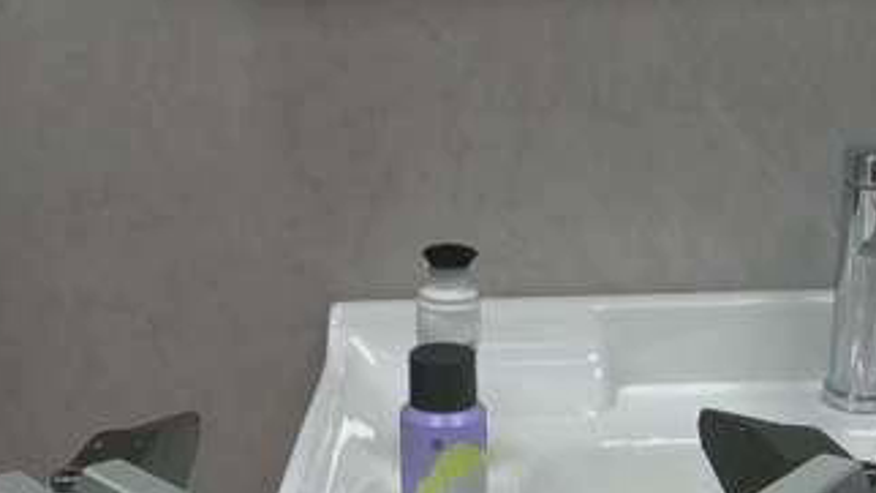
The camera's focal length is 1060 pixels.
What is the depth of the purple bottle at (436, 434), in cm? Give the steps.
Real size ≈ 4.0 cm
Edges: (401, 434), (485, 434)
Apparent size = 485 − 401 = 84 px
Distance from the camera = focal length × real size / apparent size = 1060 × 4.0 / 84 = 50.5 cm
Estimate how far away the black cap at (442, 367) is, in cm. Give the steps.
Real size ≈ 3.2 cm
Edges: (442, 344), (442, 412)
Apparent size = 412 − 344 = 68 px
Distance from the camera = focal length × real size / apparent size = 1060 × 3.2 / 68 = 49.9 cm
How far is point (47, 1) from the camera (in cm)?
79.7
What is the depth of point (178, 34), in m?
0.80
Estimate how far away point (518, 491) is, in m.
0.64
